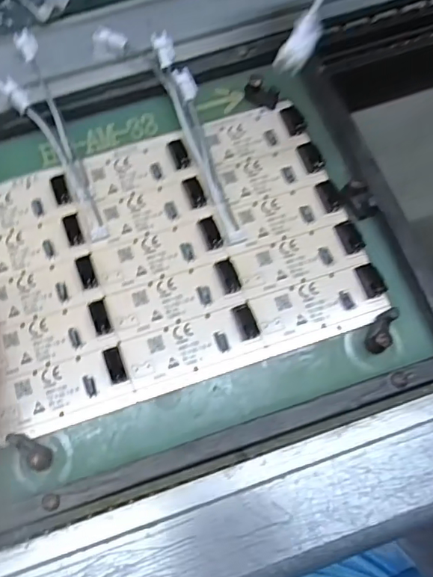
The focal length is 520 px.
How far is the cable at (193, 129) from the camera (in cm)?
27.1
